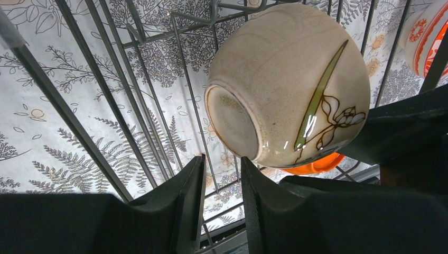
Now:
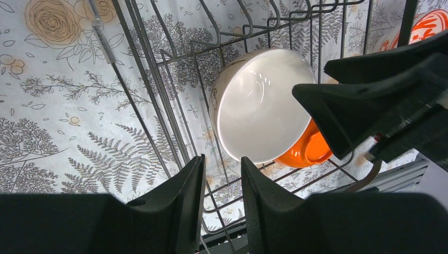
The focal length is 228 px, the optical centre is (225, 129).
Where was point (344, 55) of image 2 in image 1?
[369, 36]
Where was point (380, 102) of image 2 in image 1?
moved
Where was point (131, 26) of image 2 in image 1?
out of view
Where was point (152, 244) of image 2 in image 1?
on the gripper
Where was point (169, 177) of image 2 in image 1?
[166, 177]
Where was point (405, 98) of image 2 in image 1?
moved
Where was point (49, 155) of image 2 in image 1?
[4, 159]
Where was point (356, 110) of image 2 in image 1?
moved
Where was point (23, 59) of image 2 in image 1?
out of view
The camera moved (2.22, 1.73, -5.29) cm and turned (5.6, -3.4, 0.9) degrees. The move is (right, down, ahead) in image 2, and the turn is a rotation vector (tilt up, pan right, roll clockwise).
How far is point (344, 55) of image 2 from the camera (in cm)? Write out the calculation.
In image 1: (369, 36)
Lens distortion: small
With the camera's turn undone = (369, 36) rotated by (-5.6, 3.4, -0.9) degrees = (382, 56)
Shift in x = 382 - 344 = 38 px
Pixels from centre = 382 - 225 = 157 px
Depth = (focal length · move right - pixels from centre · move ahead) / shift = (228 · 2.22 - 157 · (-5.29)) / 38 = (506.16 - (-830.53)) / 38 = 1336.69 / 38 = 35.2 cm
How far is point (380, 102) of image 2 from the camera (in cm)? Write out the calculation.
In image 1: it moved, so can't triangulate
Depth ≈ 15.2 cm
